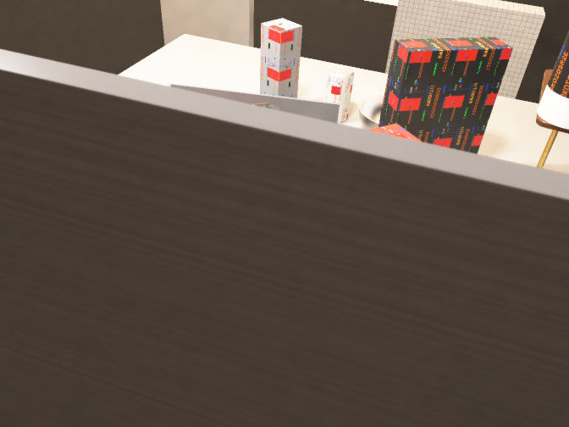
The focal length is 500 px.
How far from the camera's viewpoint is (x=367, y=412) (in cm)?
31.6

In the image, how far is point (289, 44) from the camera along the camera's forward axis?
1096mm

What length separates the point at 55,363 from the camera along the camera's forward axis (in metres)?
0.422

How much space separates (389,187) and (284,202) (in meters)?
0.052

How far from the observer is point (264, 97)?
113.7 cm

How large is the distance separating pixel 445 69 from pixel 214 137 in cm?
75.2

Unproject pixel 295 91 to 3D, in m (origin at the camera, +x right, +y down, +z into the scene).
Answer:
(0.026, -0.292, 1.186)

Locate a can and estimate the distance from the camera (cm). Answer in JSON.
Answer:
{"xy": [339, 87], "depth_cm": 115.0}

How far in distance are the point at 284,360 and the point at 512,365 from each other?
0.133 meters

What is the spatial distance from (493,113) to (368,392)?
1.177 meters

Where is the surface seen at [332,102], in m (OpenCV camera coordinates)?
(0.109, -0.251, 1.126)

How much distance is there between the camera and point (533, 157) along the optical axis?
3.722 ft

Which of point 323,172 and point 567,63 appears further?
point 567,63

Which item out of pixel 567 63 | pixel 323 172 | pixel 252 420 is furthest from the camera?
pixel 567 63

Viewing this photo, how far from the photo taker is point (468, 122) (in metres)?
0.962

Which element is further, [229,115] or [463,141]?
[463,141]

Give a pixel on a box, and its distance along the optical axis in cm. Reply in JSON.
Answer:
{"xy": [444, 88], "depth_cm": 89.9}

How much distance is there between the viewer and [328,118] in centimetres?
114.5

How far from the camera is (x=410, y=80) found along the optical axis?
871 mm
